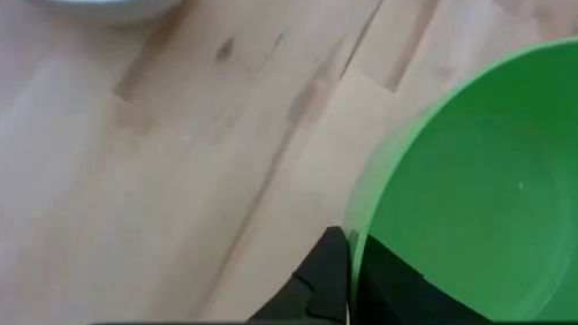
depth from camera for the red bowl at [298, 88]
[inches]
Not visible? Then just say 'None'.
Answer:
None
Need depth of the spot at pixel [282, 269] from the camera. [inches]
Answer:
9.9 inches, roughly.
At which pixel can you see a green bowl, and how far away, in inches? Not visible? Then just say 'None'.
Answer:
[527, 188], 5.5 inches
